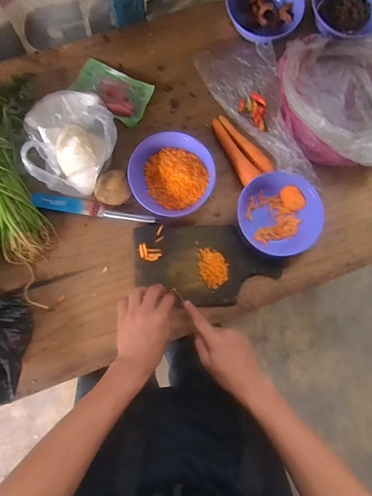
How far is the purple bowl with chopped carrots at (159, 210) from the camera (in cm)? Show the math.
Edges: (126, 174), (216, 174)
Physical size across the line of sight ≈ 15.7 cm
Apparent size = 216 - 126 = 90 px
Focal length ≈ 330 px
Distance from the camera = focal length · physical size / apparent size = 330 · 15.7 / 90 = 57.6 cm
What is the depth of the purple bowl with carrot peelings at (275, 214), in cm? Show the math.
Edges: (236, 214), (325, 214)
Physical size across the line of sight ≈ 15.8 cm
Apparent size = 325 - 236 = 89 px
Distance from the camera = focal length · physical size / apparent size = 330 · 15.8 / 89 = 58.6 cm
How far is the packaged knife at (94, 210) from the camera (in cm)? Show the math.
Edges: (31, 200), (154, 217)
Physical size across the line of sight ≈ 22.1 cm
Apparent size = √((154 - 31)² + (217 - 200)²) = 124 px
Distance from the camera = focal length · physical size / apparent size = 330 · 22.1 / 124 = 58.8 cm
